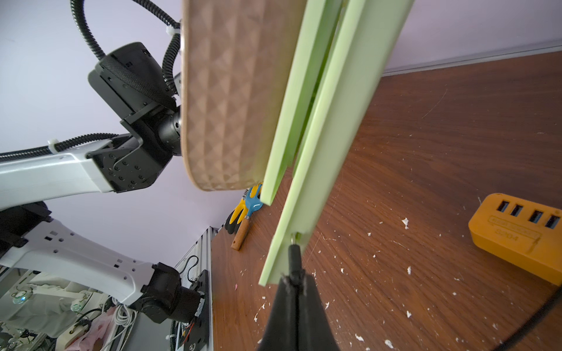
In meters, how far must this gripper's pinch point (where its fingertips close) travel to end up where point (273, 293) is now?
0.30

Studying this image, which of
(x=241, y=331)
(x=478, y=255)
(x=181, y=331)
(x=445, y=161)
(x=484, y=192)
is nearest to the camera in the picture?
(x=478, y=255)

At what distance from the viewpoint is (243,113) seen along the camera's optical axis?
3.37 inches

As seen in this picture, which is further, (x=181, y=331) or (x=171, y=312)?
(x=181, y=331)

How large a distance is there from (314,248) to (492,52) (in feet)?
1.46

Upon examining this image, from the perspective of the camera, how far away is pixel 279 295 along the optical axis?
76 millimetres

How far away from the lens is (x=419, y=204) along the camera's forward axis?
0.900 feet

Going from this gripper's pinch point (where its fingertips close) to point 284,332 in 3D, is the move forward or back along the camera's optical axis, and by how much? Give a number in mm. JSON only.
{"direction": "back", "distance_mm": 36}

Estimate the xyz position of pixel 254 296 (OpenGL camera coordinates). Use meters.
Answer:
(-0.072, -0.219, -0.387)

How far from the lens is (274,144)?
3.60 inches

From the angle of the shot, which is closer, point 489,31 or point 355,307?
point 355,307

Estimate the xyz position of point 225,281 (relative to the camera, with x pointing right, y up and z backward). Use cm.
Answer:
(-16.1, -23.9, -48.2)

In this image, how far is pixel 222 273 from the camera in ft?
1.66

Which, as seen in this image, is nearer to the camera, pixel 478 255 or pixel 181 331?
pixel 478 255

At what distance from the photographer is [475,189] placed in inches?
9.49

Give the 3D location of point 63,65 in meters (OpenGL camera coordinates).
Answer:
(-0.543, 0.247, -0.469)

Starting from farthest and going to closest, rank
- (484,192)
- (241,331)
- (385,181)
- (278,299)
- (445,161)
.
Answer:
1. (241,331)
2. (385,181)
3. (445,161)
4. (484,192)
5. (278,299)

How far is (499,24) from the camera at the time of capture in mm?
324

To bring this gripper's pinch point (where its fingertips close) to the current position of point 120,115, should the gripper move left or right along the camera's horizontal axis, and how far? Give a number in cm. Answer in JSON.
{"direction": "left", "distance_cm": 20.9}

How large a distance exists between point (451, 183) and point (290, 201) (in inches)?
10.67

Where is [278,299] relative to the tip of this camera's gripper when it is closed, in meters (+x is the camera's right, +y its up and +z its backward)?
(-0.005, 0.007, 0.020)

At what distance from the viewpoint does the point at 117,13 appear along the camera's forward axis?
470 mm

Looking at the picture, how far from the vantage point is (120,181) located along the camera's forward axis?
0.27 meters

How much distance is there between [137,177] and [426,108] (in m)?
0.49

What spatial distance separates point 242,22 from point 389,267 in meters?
0.28

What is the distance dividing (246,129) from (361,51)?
5.3cm

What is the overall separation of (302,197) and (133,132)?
26.3 centimetres
